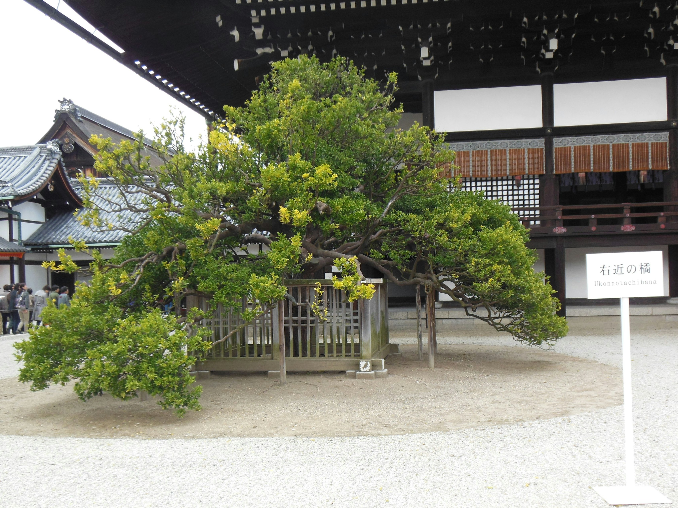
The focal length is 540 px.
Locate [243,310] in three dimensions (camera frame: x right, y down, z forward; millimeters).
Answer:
(-1511, 891, 8631)

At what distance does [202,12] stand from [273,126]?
239 inches

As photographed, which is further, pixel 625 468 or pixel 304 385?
pixel 304 385

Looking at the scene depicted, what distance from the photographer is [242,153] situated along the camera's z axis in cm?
759

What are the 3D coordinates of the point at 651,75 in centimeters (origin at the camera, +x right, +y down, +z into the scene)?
(774, -444, 1330)

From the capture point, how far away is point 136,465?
496 cm

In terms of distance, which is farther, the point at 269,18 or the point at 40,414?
the point at 269,18

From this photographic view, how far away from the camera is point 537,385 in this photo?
312 inches

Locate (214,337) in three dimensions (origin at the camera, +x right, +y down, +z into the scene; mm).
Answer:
(-2071, 1381, 9032)

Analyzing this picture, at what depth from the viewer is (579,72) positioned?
529 inches

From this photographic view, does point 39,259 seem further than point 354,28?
Yes

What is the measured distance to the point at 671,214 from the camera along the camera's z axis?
13.2 metres

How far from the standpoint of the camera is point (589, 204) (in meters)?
17.7

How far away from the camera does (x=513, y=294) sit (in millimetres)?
8467

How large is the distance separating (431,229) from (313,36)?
6.70m

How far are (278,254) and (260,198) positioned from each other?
0.88m

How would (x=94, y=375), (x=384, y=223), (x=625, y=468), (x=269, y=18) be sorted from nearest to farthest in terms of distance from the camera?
1. (x=625, y=468)
2. (x=94, y=375)
3. (x=384, y=223)
4. (x=269, y=18)

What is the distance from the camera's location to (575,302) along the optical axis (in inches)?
610

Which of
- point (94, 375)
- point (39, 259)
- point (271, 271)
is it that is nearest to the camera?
point (94, 375)

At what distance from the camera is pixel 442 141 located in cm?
871

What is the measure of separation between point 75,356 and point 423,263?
31.4ft

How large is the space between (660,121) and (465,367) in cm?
871

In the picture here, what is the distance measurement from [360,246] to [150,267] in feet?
10.8
